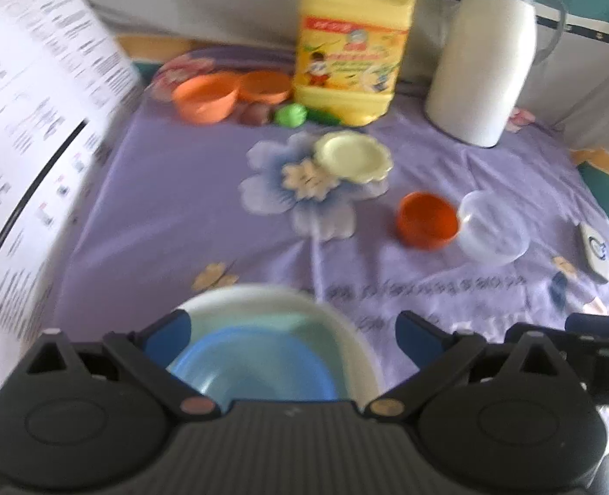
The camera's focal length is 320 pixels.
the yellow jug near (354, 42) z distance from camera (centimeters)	36.1
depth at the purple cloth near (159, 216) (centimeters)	31.9
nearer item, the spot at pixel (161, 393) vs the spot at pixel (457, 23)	spot at pixel (161, 393)
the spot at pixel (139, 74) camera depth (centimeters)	51.7
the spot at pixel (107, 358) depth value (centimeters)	7.8
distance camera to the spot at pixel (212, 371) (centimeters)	20.0
